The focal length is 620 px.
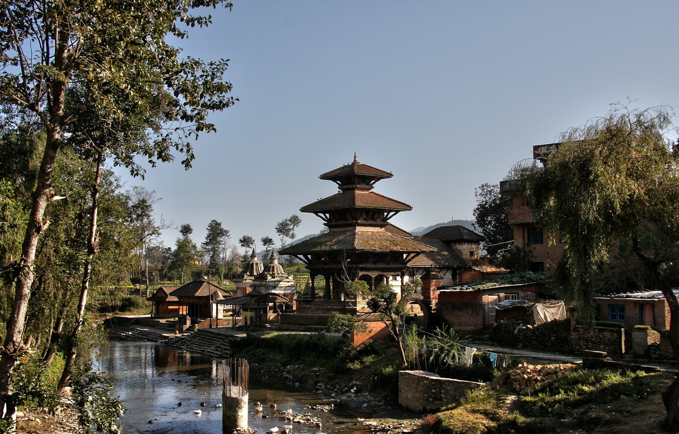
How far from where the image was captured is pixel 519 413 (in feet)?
59.2

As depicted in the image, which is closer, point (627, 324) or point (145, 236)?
point (627, 324)

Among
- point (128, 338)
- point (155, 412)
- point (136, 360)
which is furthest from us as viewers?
point (128, 338)

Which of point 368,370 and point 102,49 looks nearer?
point 102,49

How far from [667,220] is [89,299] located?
16885mm

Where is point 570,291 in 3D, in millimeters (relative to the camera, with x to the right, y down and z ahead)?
(6376, 2050, 17219)

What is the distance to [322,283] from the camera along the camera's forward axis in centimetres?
7231

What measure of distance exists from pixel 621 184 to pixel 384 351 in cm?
1600

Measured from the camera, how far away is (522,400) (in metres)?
18.8

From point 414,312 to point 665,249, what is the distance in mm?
21706

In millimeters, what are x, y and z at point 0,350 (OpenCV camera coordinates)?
(-6395, 2522, 11758)

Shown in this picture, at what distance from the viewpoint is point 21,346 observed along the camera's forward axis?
12023 millimetres

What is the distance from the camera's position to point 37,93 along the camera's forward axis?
482 inches

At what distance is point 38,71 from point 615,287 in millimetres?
29099

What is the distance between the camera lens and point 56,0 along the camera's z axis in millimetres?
11492

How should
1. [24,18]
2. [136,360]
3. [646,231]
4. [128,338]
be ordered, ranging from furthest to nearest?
[128,338] > [136,360] > [646,231] > [24,18]

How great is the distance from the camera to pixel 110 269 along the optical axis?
21281 mm

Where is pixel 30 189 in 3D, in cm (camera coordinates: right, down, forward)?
(-954, -86, 1925)

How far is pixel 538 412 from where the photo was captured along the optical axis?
1777 centimetres

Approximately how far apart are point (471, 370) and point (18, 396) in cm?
1497

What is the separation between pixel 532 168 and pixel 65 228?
45.9 feet

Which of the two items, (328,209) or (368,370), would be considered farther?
(328,209)

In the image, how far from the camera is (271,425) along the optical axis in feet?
71.5
